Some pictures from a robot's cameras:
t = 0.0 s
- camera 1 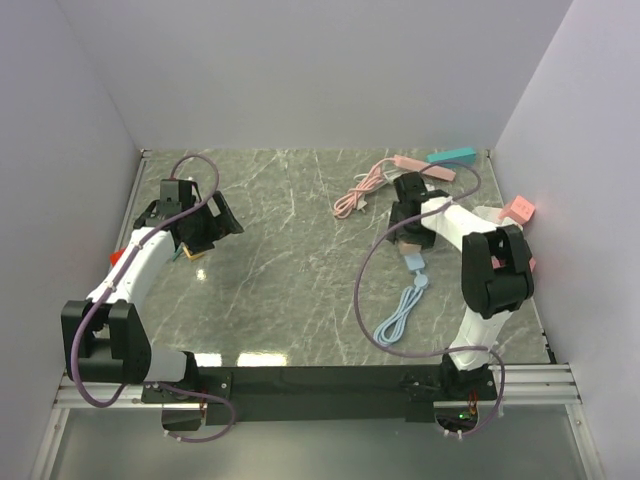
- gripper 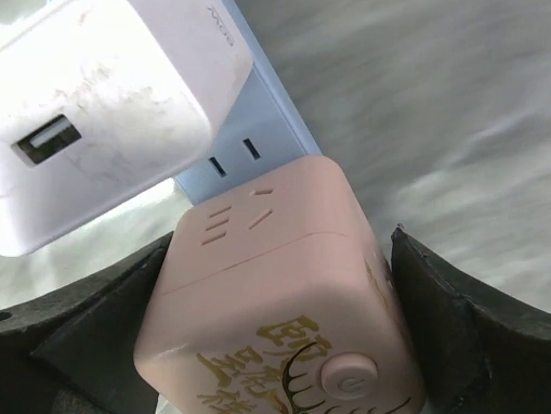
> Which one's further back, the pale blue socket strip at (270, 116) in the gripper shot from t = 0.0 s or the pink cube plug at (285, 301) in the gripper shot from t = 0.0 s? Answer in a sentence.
Comparing the pale blue socket strip at (270, 116) in the gripper shot from t = 0.0 s with the pink cube plug at (285, 301) in the gripper shot from t = 0.0 s, the object at greater depth is the pale blue socket strip.
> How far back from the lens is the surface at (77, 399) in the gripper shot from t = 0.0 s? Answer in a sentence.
The distance from the camera to the surface at (77, 399) in the gripper shot from t = 0.0 s is 8.4 cm.
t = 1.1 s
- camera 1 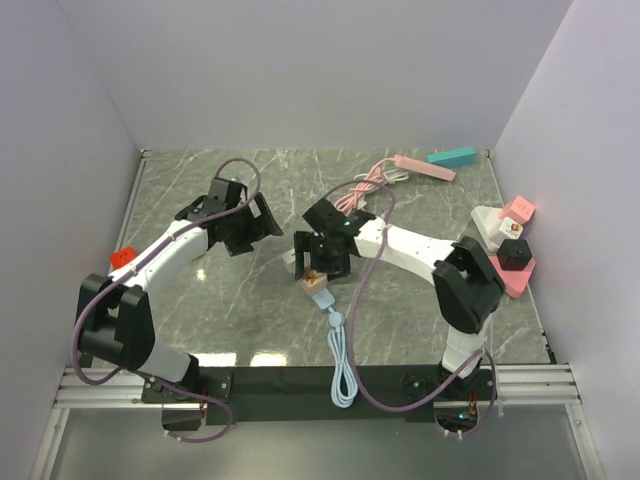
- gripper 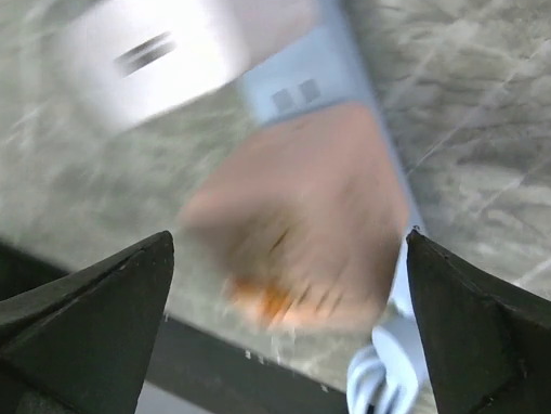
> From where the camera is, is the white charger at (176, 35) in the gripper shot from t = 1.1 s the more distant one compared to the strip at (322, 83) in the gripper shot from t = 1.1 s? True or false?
false
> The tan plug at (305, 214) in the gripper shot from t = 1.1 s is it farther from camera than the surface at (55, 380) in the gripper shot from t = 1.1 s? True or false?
true
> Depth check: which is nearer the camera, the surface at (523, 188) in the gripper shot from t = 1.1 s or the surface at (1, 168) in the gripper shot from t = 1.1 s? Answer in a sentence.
Of the surface at (523, 188) in the gripper shot from t = 1.1 s and the surface at (1, 168) in the gripper shot from t = 1.1 s, the one in front from the camera's view is the surface at (523, 188) in the gripper shot from t = 1.1 s.
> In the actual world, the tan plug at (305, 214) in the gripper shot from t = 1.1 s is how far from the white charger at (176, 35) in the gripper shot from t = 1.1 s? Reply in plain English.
Straight-line distance, the tan plug at (305, 214) in the gripper shot from t = 1.1 s to the white charger at (176, 35) in the gripper shot from t = 1.1 s: 5.6 cm.
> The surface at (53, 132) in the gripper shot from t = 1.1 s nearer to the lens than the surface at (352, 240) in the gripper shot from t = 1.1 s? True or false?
false
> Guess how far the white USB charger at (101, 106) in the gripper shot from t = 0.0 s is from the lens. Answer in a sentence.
The picture puts the white USB charger at (101, 106) in the gripper shot from t = 0.0 s at a depth of 7.4 cm.
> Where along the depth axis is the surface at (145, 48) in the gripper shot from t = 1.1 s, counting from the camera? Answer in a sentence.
The distance between the lens and the surface at (145, 48) in the gripper shot from t = 1.1 s is 11.0 cm.
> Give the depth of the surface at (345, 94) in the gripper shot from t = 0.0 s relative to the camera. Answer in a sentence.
The distance from the camera to the surface at (345, 94) in the gripper shot from t = 0.0 s is 15.3 cm.
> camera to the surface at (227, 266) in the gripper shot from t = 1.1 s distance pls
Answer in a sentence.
The range from the camera to the surface at (227, 266) in the gripper shot from t = 1.1 s is 14.2 cm.
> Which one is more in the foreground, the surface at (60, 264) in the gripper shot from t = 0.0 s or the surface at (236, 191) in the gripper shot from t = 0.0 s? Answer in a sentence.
Looking at the surface at (60, 264) in the gripper shot from t = 0.0 s and the surface at (236, 191) in the gripper shot from t = 0.0 s, what sits nearer the lens is the surface at (236, 191) in the gripper shot from t = 0.0 s.
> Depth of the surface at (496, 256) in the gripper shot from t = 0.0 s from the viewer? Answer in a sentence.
In camera coordinates, the surface at (496, 256) in the gripper shot from t = 0.0 s has a depth of 19.2 cm.
